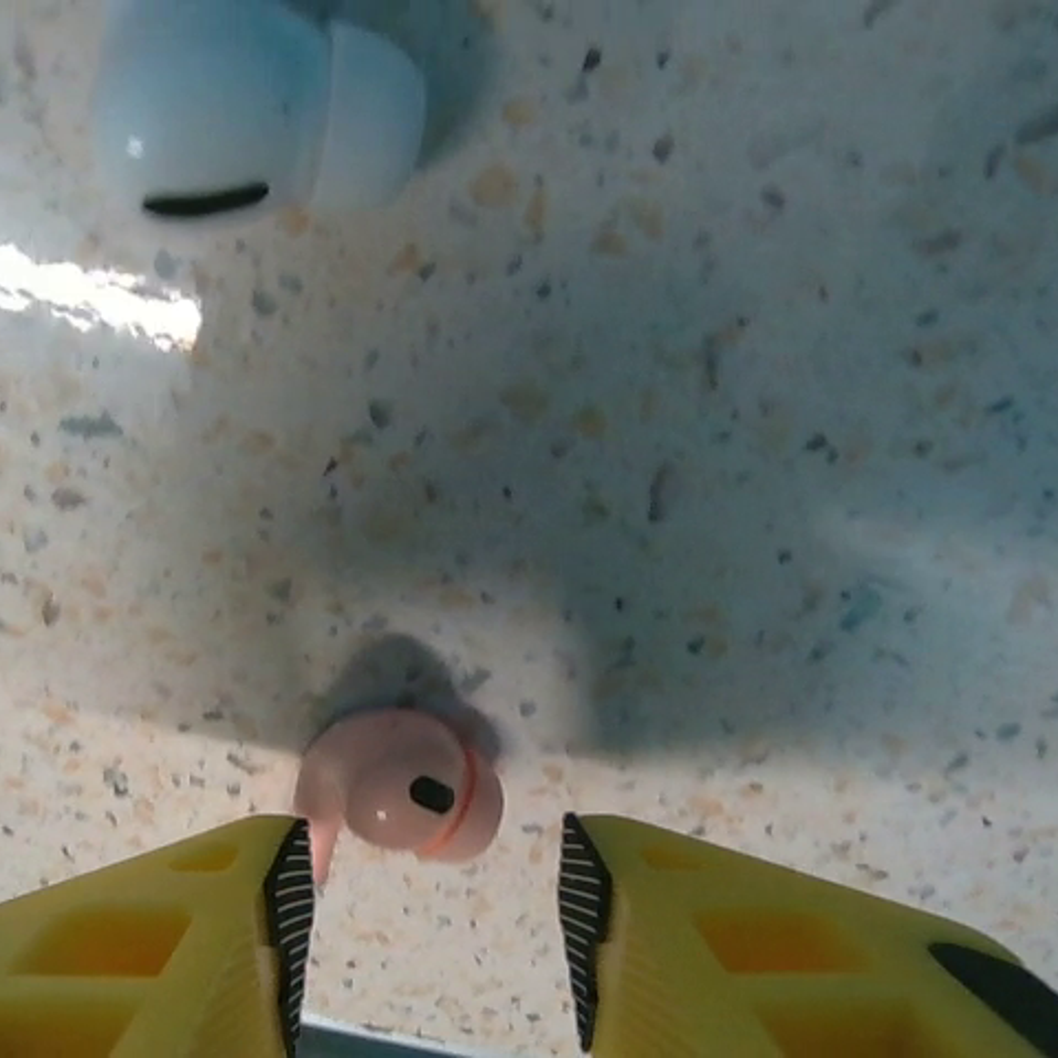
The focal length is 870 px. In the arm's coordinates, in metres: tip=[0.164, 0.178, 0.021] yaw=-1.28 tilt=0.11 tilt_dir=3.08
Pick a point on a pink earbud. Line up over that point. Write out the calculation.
Pink earbud: pixel (386, 772)
Where the gripper would land: (435, 842)
Offset right in the image ≈ -0.005 m
Offset up in the image ≈ 0.008 m
Image right, in the arm's axes = (cos(yaw), sin(yaw)) = (cos(-1.28), sin(-1.28)) = (0.287, -0.958)
Image up, in the arm's axes = (-sin(yaw), cos(yaw)) = (0.958, 0.287)
Move = offset right × image right + offset up × image up = -0.005 × (0.287, -0.958) + 0.008 × (0.958, 0.287) = (0.006, 0.007) m
Goal = tip + move = (0.164, 0.178) + (0.006, 0.007) = (0.170, 0.185) m
Distance to move = √(0.006² + 0.007²) = 0.009 m
Lined up to begin with (within 0.02 m)? 0.009 < 0.02, so yes
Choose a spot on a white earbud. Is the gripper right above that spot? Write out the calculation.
White earbud: pixel (239, 109)
Where the gripper would land: (435, 842)
Offset right in the image ≈ -0.012 m
Offset up in the image ≈ 0.074 m
Image right, in the arm's axes = (cos(yaw), sin(yaw)) = (cos(-1.28), sin(-1.28)) = (0.287, -0.958)
Image up, in the arm's axes = (-sin(yaw), cos(yaw)) = (0.958, 0.287)
Move = offset right × image right + offset up × image up = -0.012 × (0.287, -0.958) + 0.074 × (0.958, 0.287) = (0.067, 0.033) m
Goal = tip + move = (0.164, 0.178) + (0.067, 0.033) = (0.231, 0.211) m
Distance to move = √(0.067² + 0.033²) = 0.075 m
Lined up (within 0.02 m)? 0.075 ≥ 0.02, so no
